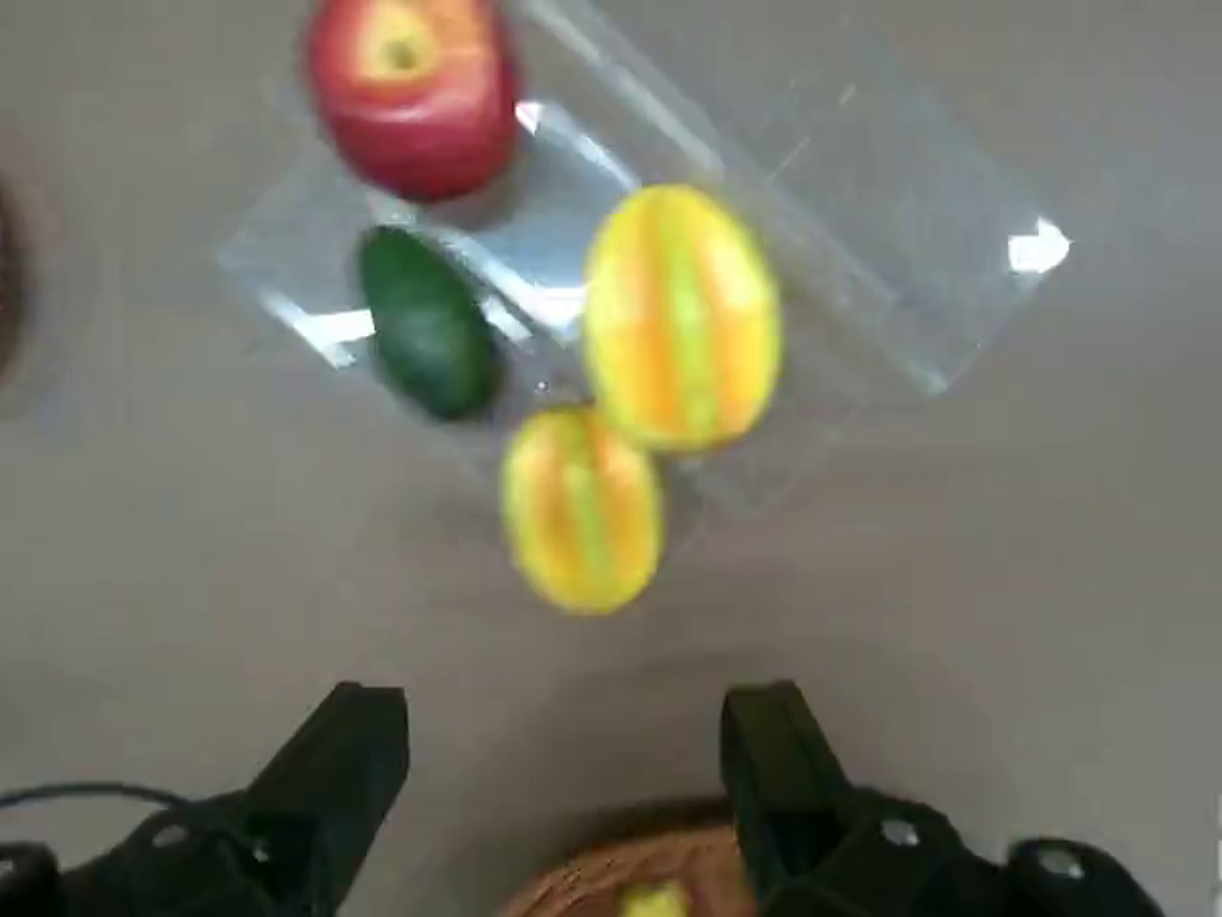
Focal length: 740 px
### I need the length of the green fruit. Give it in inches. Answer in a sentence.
It measures roughly 3.7 in.

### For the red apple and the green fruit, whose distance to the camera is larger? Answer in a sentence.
The green fruit, it's more distant.

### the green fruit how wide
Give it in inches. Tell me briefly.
About 2.0 in, judging by the image.

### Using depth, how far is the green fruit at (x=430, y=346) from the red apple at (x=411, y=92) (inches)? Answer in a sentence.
I'd say 4.4 in.

